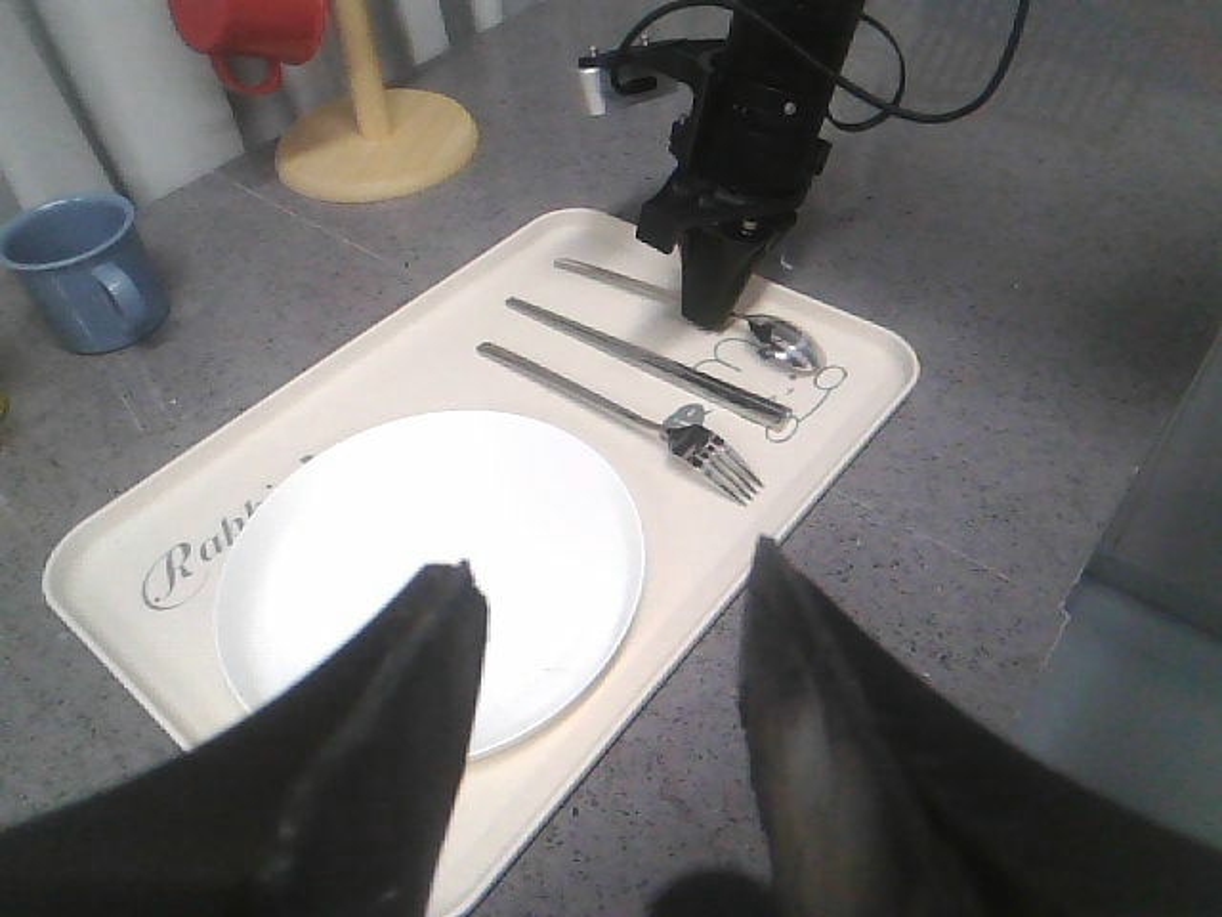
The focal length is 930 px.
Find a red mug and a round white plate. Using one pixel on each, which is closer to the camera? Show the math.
Red mug: at (273, 29), depth ≈ 57.8 cm
Round white plate: at (499, 491), depth ≈ 45.1 cm
Compare the depths: 45.1 < 57.8
Answer: round white plate
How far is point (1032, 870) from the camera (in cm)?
6.1
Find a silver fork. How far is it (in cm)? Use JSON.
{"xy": [694, 444], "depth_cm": 45.1}
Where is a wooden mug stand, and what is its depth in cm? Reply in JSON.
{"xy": [375, 144], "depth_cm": 69.1}
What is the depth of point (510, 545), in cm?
42.9
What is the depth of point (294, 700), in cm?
8.3
